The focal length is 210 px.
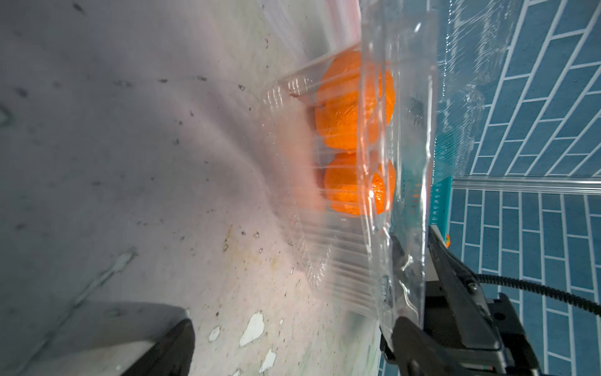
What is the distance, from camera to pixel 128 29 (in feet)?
0.225

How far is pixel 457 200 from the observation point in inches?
28.02

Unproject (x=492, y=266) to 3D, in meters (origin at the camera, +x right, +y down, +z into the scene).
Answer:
(0.568, 0.180, 0.601)

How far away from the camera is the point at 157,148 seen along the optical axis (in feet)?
0.257

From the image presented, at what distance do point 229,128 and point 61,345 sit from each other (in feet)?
0.301

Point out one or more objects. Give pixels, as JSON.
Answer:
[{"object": "ribbed wall", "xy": [325, 260]}, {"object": "oranges", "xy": [355, 104]}]

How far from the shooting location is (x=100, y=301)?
68 mm

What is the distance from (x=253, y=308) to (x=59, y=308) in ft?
0.286

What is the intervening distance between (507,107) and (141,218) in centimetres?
68.0

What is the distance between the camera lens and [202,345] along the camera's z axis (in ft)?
0.331

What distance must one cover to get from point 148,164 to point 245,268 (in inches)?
2.79

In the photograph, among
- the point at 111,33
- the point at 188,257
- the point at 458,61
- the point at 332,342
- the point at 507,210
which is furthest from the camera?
the point at 507,210

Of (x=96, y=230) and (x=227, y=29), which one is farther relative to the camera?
(x=227, y=29)

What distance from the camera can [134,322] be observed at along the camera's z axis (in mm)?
76

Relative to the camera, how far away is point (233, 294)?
115 millimetres

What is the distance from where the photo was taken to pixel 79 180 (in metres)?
0.062

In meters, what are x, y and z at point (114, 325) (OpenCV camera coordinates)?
(-0.061, 0.040, 0.072)

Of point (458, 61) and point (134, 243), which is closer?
point (134, 243)
